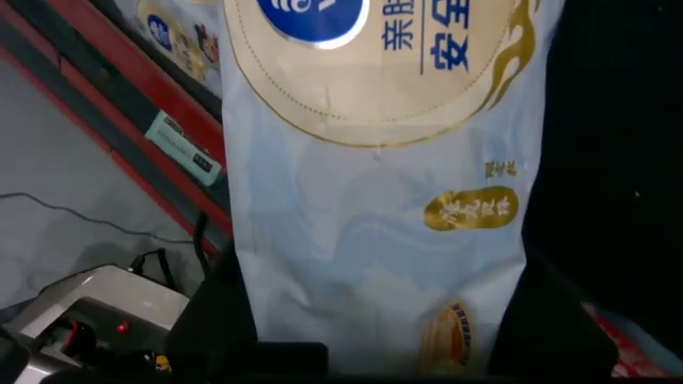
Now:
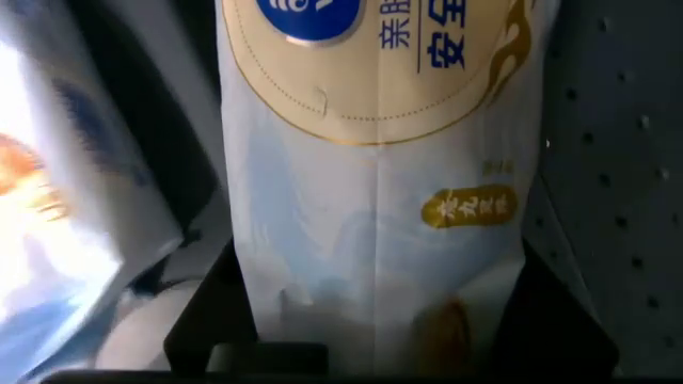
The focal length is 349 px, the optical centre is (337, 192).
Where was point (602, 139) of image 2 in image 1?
out of view
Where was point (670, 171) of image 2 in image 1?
out of view
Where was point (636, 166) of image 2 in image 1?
out of view
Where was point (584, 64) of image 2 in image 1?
out of view
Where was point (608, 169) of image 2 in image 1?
out of view
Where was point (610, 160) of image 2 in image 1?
out of view
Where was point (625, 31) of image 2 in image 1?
out of view
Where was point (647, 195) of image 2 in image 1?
out of view
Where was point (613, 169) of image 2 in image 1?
out of view
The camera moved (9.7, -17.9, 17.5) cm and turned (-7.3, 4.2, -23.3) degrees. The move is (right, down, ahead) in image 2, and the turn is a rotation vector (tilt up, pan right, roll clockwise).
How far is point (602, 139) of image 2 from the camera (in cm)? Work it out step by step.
Same point in image 1: out of view, so can't triangulate
Depth ≈ 17.2 cm
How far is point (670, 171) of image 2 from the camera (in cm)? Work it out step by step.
Same point in image 1: out of view, so can't triangulate
Depth ≈ 15.4 cm
